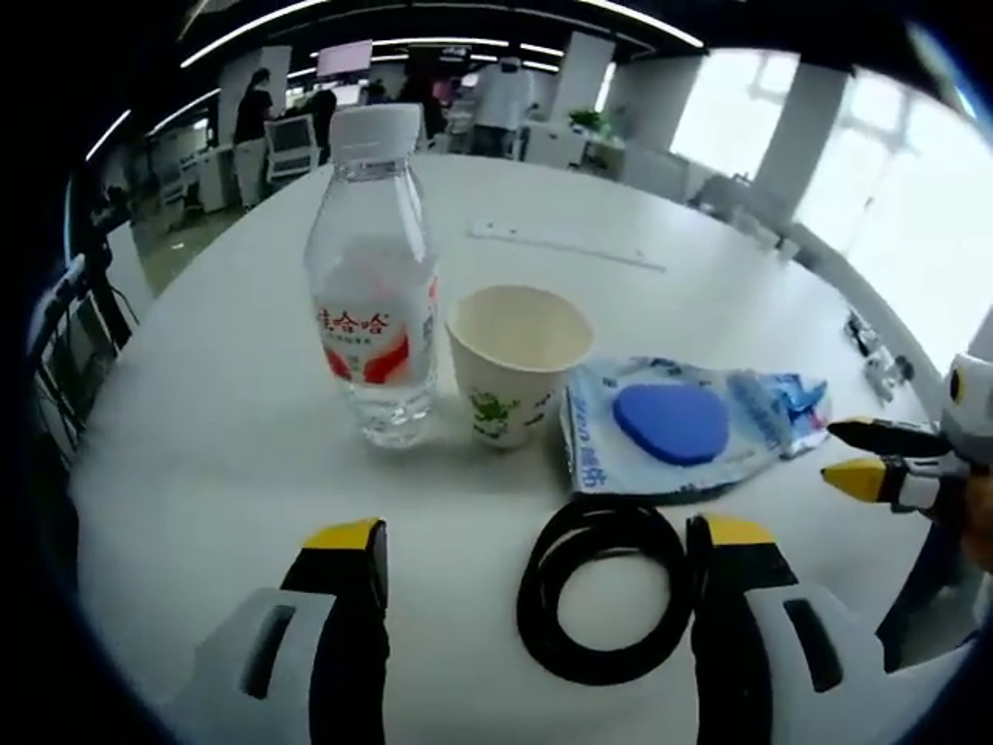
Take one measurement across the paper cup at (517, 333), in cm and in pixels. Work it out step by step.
Actual size ~ 7.8 cm
Edges: (471, 406), (546, 290)
Size in the image = sqrt((546 - 471)**2 + (406 - 290)**2) = 138 px
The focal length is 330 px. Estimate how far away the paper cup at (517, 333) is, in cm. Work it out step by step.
Depth = focal length * actual size / size in the image = 330 * 7.8 / 138 = 18.7 cm
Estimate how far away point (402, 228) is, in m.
0.10
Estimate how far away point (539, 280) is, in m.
0.35
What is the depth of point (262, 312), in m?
0.24
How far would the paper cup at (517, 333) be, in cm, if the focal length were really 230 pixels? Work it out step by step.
Depth = focal length * actual size / size in the image = 230 * 7.8 / 138 = 13.0 cm
